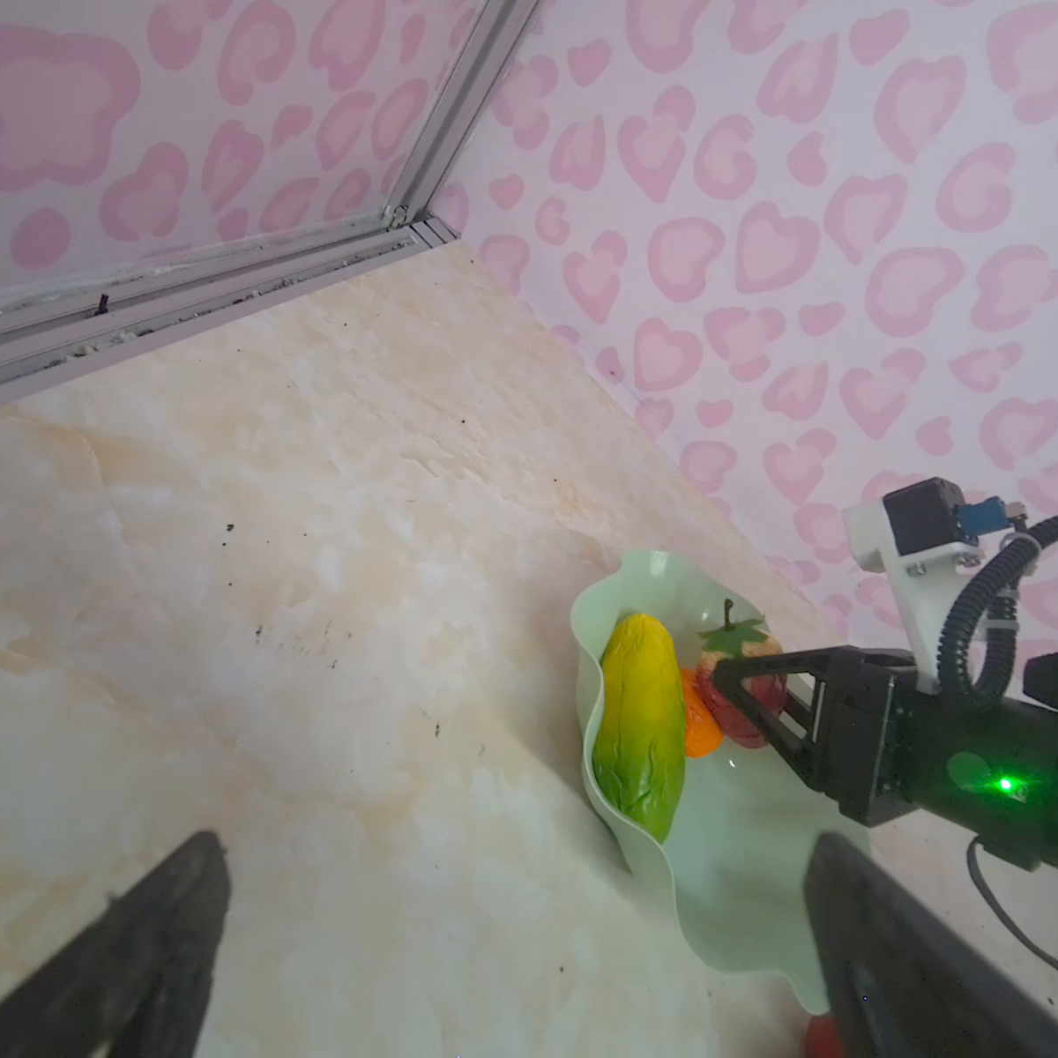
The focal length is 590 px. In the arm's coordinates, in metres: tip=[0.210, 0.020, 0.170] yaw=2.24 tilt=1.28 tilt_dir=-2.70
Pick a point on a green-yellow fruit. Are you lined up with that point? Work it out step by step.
Green-yellow fruit: pixel (635, 751)
Where the gripper would land if it went straight down: (203, 994)
Error right in the picture ≈ 0.172 m
Error up in the picture ≈ 0.101 m
Picture right, in the arm's axes = (cos(yaw), sin(yaw)) = (cos(2.24), sin(2.24)) = (-0.620, 0.784)
Picture up, in the arm's axes = (-sin(yaw), cos(yaw)) = (-0.784, -0.620)
Move = error right × picture right + error up × picture up = 0.172 × (-0.620, 0.784) + 0.101 × (-0.784, -0.620) = (-0.186, 0.072) m
New position = tip + move = (0.210, 0.020) + (-0.186, 0.072) = (0.024, 0.092) m
Length of the move = √((-0.186)² + 0.072²) = 0.199 m
Lined up (within 0.02 m)? 0.199 ≥ 0.02, so no
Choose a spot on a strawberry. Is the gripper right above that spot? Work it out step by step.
Strawberry: pixel (741, 637)
Where the gripper would land if it went straight down: (203, 994)
Error right in the picture ≈ 0.262 m
Error up in the picture ≈ 0.187 m
Picture right, in the arm's axes = (cos(yaw), sin(yaw)) = (cos(2.24), sin(2.24)) = (-0.620, 0.784)
Picture up, in the arm's axes = (-sin(yaw), cos(yaw)) = (-0.784, -0.620)
Move = error right × picture right + error up × picture up = 0.262 × (-0.620, 0.784) + 0.187 × (-0.784, -0.620) = (-0.309, 0.089) m
New position = tip + move = (0.210, 0.020) + (-0.309, 0.089) = (-0.099, 0.109) m
Length of the move = √((-0.309)² + 0.089²) = 0.322 m
Lined up (within 0.02 m)? 0.322 ≥ 0.02, so no
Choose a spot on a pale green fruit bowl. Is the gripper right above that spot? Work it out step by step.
Pale green fruit bowl: pixel (729, 865)
Where the gripper would land if it went straight down: (203, 994)
Error right in the picture ≈ 0.278 m
Error up in the picture ≈ 0.072 m
Picture right, in the arm's axes = (cos(yaw), sin(yaw)) = (cos(2.24), sin(2.24)) = (-0.620, 0.784)
Picture up, in the arm's axes = (-sin(yaw), cos(yaw)) = (-0.784, -0.620)
Move = error right × picture right + error up × picture up = 0.278 × (-0.620, 0.784) + 0.072 × (-0.784, -0.620) = (-0.229, 0.173) m
New position = tip + move = (0.210, 0.020) + (-0.229, 0.173) = (-0.019, 0.193) m
Length of the move = √((-0.229)² + 0.173²) = 0.287 m
Lined up (within 0.02 m)? 0.287 ≥ 0.02, so no
